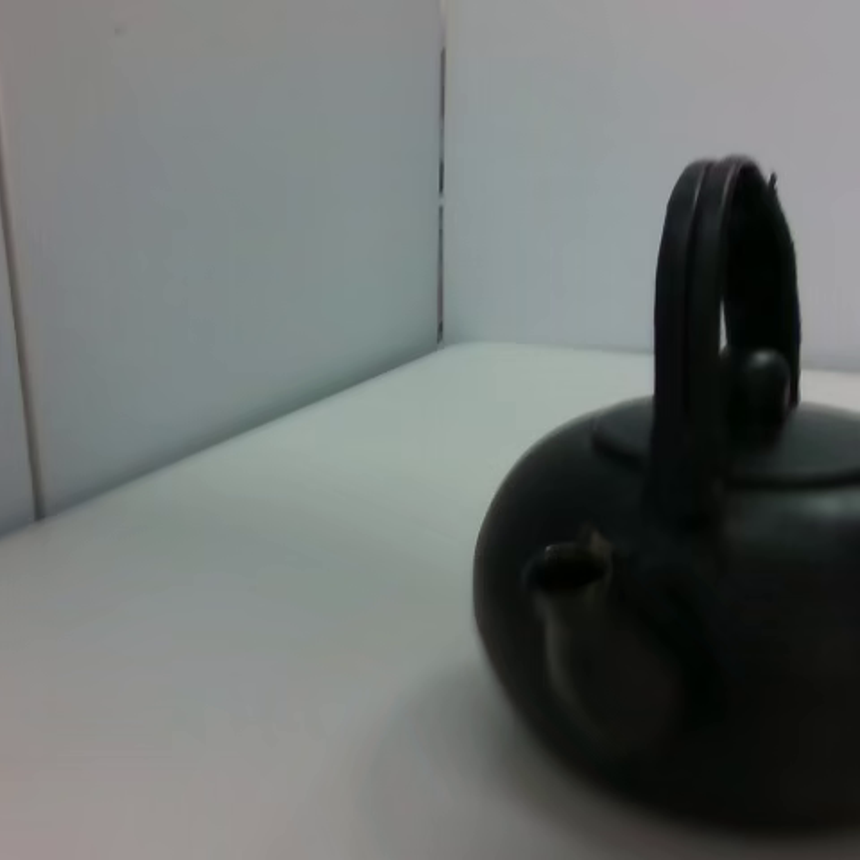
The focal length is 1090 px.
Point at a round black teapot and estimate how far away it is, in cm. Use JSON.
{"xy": [667, 565], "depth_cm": 24.2}
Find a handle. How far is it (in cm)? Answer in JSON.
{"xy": [726, 240], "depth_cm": 24.9}
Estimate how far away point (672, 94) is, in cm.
68.4
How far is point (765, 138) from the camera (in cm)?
66.4
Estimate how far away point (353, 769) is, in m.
0.303
